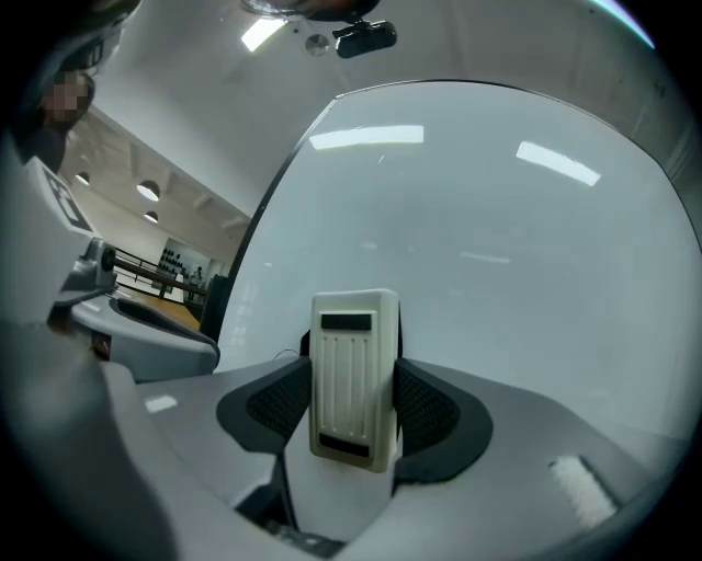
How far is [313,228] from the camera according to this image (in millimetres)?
175

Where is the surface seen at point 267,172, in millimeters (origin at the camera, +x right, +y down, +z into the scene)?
(-1277, -1569, 2074)

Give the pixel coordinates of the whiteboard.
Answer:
[516,264]

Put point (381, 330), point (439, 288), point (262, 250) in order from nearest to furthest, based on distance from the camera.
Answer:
point (381, 330), point (439, 288), point (262, 250)

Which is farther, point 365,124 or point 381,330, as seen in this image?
point 365,124

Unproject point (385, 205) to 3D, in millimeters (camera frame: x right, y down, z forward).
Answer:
(32, -70, 152)

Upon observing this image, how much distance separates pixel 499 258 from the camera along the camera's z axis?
0.10 metres

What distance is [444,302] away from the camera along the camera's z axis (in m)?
0.11

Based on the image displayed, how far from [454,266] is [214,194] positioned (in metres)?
2.63

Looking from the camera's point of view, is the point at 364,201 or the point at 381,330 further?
the point at 364,201

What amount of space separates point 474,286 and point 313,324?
115mm

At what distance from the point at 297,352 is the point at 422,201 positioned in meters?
0.18

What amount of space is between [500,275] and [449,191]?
0.09 meters

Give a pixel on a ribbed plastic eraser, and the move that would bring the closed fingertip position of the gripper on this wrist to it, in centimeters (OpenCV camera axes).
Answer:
(353, 363), offset (0.8, -0.6, -2.3)

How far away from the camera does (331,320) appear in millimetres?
94

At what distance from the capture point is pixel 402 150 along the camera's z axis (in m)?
0.17

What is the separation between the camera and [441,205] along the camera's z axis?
5.18 inches

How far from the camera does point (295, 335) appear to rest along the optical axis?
14.3cm

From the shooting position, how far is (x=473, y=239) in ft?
0.37
